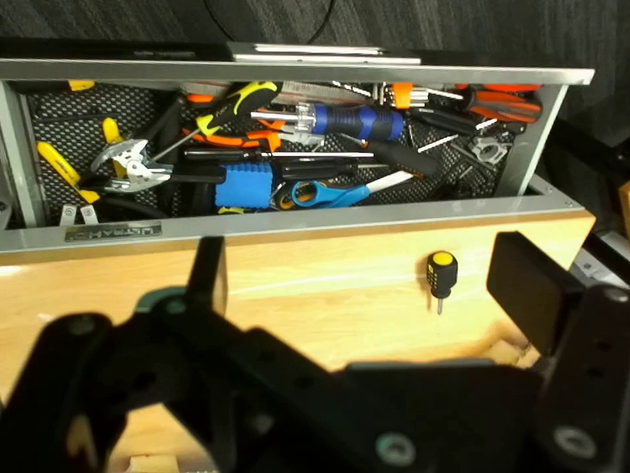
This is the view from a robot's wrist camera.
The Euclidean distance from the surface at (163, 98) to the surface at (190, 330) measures 466mm.
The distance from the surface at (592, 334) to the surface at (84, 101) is 522mm.
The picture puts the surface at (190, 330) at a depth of 104mm.
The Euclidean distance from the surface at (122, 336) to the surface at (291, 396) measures 47mm.
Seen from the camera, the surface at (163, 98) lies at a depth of 516mm.
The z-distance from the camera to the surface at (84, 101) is 497mm.
